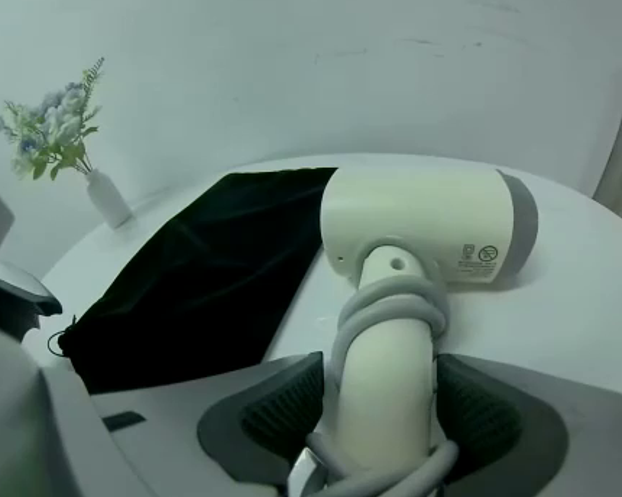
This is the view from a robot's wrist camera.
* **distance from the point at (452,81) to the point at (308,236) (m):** 0.41
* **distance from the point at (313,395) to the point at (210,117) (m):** 0.49
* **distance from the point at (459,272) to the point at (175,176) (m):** 0.59
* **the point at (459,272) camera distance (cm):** 10
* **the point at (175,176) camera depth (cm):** 49
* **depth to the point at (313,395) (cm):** 9
